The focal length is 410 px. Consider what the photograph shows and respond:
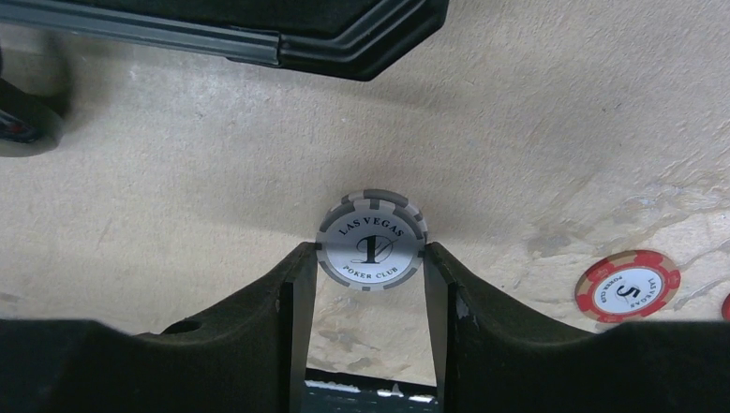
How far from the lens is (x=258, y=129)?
0.442 ft

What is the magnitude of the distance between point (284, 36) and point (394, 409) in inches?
8.24

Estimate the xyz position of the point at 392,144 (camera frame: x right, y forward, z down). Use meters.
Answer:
(0.009, 0.135, -0.020)

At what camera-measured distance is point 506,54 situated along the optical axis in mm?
117

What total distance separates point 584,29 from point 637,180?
5.8 cm

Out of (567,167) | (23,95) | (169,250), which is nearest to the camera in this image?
(23,95)

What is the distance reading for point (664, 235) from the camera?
15.0 cm

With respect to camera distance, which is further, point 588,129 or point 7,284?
point 7,284

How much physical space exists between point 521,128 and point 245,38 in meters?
0.094

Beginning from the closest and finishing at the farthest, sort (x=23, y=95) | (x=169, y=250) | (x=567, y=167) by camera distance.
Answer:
(x=23, y=95), (x=567, y=167), (x=169, y=250)

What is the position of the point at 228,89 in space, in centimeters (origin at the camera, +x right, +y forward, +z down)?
(-4.2, 12.7, -3.6)

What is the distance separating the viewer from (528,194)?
14.3cm

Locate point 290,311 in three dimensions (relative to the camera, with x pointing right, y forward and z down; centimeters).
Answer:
(-1.8, 10.2, 2.6)

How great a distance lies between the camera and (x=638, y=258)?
15.4cm

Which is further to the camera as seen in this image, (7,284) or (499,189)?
(7,284)

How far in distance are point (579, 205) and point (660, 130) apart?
34 mm

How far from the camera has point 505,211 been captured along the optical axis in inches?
5.82

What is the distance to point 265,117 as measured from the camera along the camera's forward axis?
0.434 feet

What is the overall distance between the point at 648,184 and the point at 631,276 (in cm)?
4.2

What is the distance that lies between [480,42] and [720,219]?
0.375 ft

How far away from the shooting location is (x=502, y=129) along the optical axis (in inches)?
5.12

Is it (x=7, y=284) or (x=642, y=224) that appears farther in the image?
(x=7, y=284)

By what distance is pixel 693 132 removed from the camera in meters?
0.127
